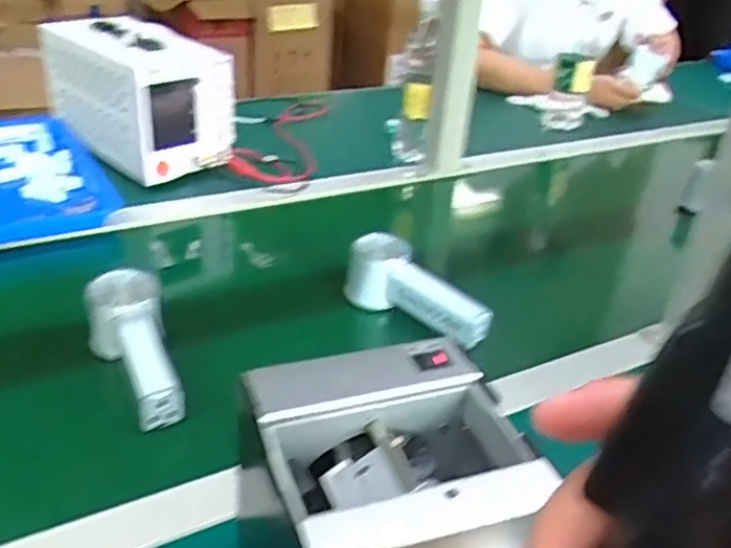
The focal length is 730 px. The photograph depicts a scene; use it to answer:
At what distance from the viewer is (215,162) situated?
1.01 meters

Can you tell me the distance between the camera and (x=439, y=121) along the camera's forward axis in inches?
40.96

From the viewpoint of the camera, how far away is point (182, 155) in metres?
0.95

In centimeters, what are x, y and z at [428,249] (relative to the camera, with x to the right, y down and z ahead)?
(9.8, -3.8, 113.7)

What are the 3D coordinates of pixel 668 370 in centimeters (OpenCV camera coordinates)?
(6.2, 2.0, 14.8)

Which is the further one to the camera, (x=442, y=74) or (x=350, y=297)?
(x=442, y=74)

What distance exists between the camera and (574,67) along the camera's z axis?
1273mm

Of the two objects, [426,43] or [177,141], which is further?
[426,43]

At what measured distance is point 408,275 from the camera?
0.71 metres

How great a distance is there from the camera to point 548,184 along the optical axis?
53.42 inches

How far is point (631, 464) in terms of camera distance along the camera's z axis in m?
0.16

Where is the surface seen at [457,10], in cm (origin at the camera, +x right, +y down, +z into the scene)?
(12.3, -35.2, 97.3)

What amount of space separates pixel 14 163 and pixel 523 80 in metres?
0.98

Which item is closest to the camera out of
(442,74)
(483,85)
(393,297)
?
(393,297)

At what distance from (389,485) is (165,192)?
68.9 centimetres

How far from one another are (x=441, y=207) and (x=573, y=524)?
3.244 ft

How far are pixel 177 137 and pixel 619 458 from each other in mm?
860

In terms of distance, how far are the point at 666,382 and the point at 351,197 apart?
996mm

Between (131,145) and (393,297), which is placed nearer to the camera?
(393,297)

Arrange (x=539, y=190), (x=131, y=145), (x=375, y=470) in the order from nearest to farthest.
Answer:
1. (x=375, y=470)
2. (x=131, y=145)
3. (x=539, y=190)

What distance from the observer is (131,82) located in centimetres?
86.8

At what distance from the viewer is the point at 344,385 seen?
1.244 feet

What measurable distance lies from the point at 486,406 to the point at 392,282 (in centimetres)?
34.4
